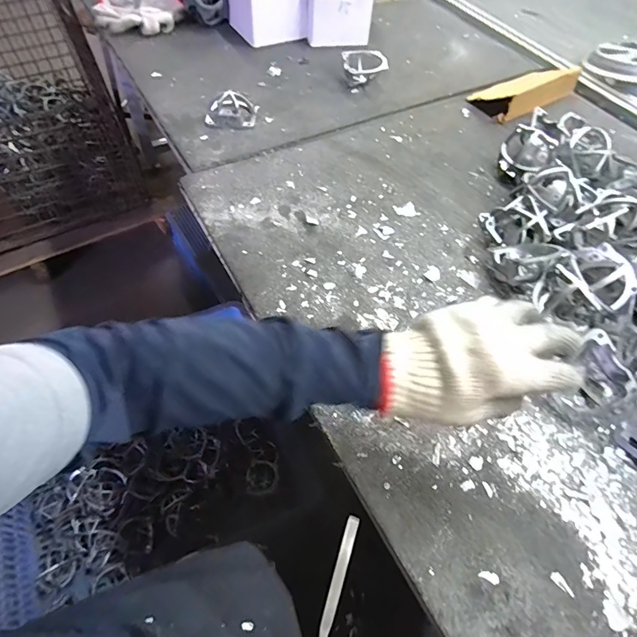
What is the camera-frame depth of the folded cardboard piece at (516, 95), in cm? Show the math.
Edges: (475, 106), (581, 70)
Actual span parallel to the image plane ≈ 21.9 cm
Apparent span = √((581 - 475)² + (106 - 70)²) = 112 px
Focal length ≈ 420 px
Depth = focal length × actual span / apparent span = 420 × 21.9 / 112 = 82.1 cm
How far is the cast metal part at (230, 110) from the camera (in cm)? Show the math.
Edges: (207, 110), (257, 110)
Actual span parallel to the image plane ≈ 8.6 cm
Apparent span = 257 - 207 = 50 px
Depth = focal length × actual span / apparent span = 420 × 8.6 / 50 = 72.2 cm
